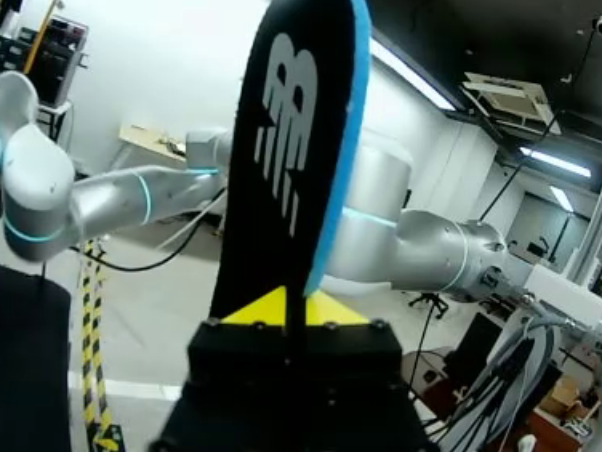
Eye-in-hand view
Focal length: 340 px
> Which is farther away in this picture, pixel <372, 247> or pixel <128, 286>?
Pixel <128, 286>.
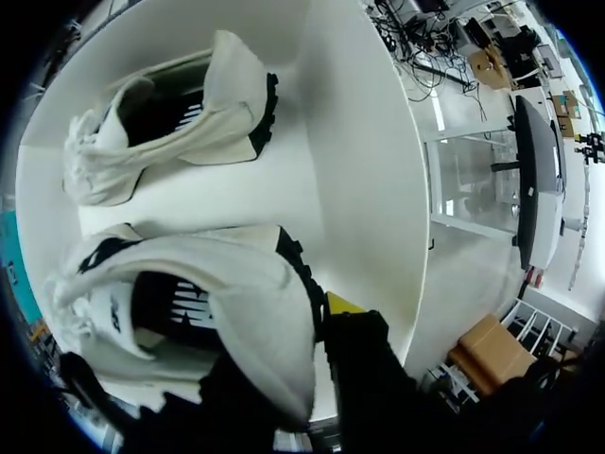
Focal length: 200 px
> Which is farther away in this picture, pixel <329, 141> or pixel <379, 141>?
Pixel <329, 141>.
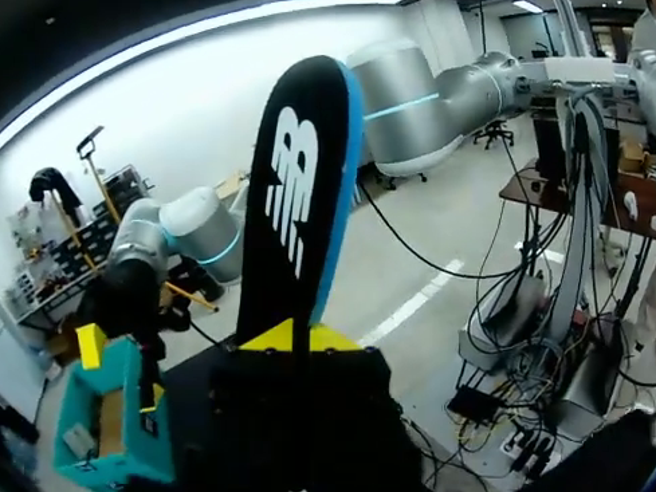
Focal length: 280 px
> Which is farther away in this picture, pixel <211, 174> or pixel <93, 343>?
Pixel <211, 174>.
